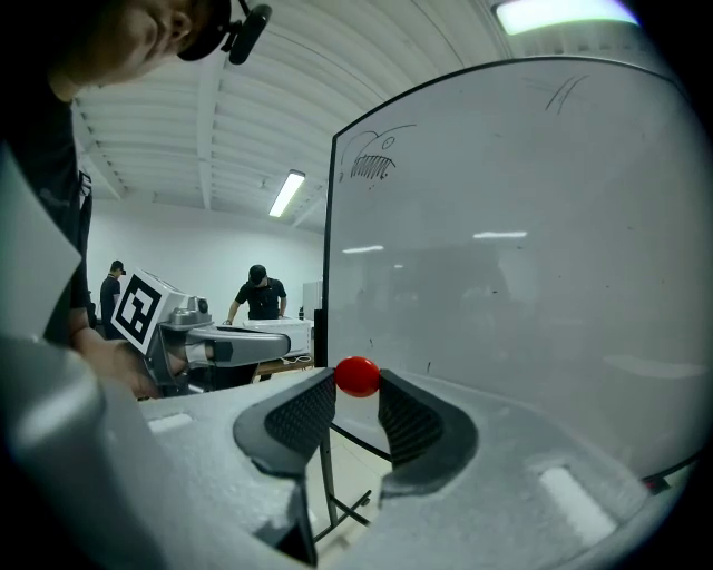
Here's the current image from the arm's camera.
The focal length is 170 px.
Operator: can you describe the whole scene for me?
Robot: a gripper with dark ridged fingers is pinching a small round red thing, with a big board with some marker doodles on the right. on the left a person in a dark top and cap is close to the camera, next to another gripper with a black and white square marker on it. two more people in dark clothes and caps are further back in the white room.
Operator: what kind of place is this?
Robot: a white indoor workspace with ceiling lights
Operator: Is the red magnet @ (357, 377) or the surface at (270, 235) the nearer one?
Robot: The red magnet @ (357, 377)
Operator: Is the surface at (300, 216) more distant from the camera than 6 m?
Robot: Nope
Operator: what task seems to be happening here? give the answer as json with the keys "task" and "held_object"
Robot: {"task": "using a gripper to hold a small object near a board, maybe to place it there or after taking it off", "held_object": "small round red object"}
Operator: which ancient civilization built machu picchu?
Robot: machu picchu was built by the inca.
Operator: What's the camera depth reading for the surface at (271, 271), in metres? No need to be exact.
Robot: 3.1 m
